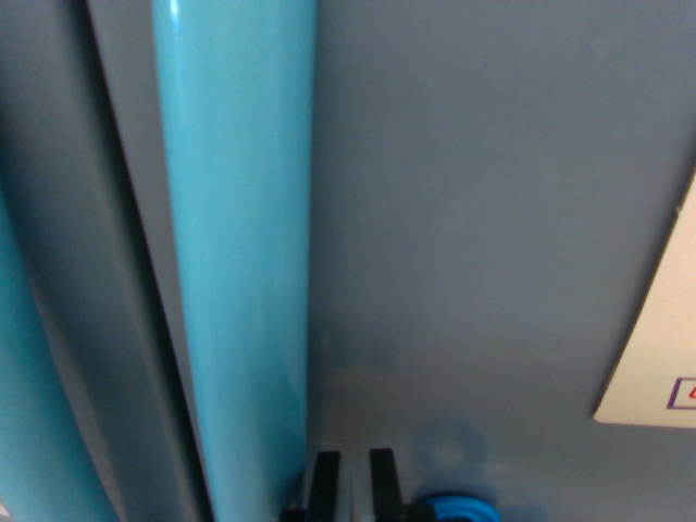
<question>Where along the depth axis is the spot at pixel (666,157), counting from the camera? In cm, please. A rough figure will do.</question>
<answer>13cm.</answer>
<question>what is distance of the spot at pixel (470,240) to the camera
In cm, please. A rough figure will do.</question>
<answer>14cm.</answer>
<question>How far do you reckon the spot at pixel (666,157) is from the spot at pixel (92,250)? In cm, please. A rough figure will do.</question>
<answer>12cm.</answer>
<question>How far away from the viewer does the spot at pixel (585,201) sit? In cm, please. A rough figure will do.</question>
<answer>14cm.</answer>
<question>How far is the spot at pixel (616,250) from where the picture was taken? In cm, please. A rough figure will do.</question>
<answer>14cm.</answer>
<question>Depth ordering question: the spot at pixel (92,250) in front of the spot at pixel (484,22) relative to the camera? Return a boolean.</question>
<answer>False</answer>
